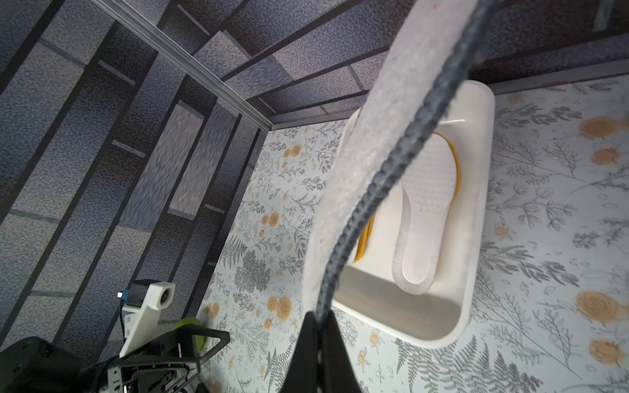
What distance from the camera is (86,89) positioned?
0.512m

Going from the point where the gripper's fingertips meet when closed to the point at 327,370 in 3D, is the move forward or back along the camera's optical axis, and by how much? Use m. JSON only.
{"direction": "back", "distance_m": 0.028}

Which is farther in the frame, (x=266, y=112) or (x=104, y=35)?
(x=266, y=112)

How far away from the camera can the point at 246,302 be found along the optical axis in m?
0.564

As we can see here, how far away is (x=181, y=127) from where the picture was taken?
0.657m

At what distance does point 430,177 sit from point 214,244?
0.702 m

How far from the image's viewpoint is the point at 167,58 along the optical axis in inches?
24.12

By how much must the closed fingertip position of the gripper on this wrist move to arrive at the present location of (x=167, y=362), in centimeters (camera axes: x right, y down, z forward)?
(-18.1, 13.4, 16.9)

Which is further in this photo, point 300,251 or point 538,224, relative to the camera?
point 300,251

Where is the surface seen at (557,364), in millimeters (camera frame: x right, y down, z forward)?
(254, 164, 232)

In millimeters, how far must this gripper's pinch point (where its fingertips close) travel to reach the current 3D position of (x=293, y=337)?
408

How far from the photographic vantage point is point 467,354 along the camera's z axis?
0.909 feet

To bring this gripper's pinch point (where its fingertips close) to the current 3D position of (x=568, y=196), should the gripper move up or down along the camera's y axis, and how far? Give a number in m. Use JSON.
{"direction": "up", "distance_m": 0.053}

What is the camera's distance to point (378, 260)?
38.5 cm

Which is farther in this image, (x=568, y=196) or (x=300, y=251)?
(x=300, y=251)

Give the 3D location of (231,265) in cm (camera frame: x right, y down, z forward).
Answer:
(-25.7, 18.8, 65.8)

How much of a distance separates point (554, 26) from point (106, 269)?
99.8 cm

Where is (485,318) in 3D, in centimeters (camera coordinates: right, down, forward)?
(21.3, 14.2, 27.8)

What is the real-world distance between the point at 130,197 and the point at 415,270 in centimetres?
70.4

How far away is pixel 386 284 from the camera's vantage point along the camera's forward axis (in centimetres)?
36.2

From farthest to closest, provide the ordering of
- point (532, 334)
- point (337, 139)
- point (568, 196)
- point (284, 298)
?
1. point (337, 139)
2. point (284, 298)
3. point (568, 196)
4. point (532, 334)

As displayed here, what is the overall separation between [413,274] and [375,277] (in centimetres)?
7.5

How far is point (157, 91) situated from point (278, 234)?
49.9cm

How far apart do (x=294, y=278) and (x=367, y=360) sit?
0.207 metres

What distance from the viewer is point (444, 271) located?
1.046 ft

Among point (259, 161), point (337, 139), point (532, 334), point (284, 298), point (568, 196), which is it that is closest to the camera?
point (532, 334)

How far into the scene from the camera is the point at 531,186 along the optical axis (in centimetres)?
29.5
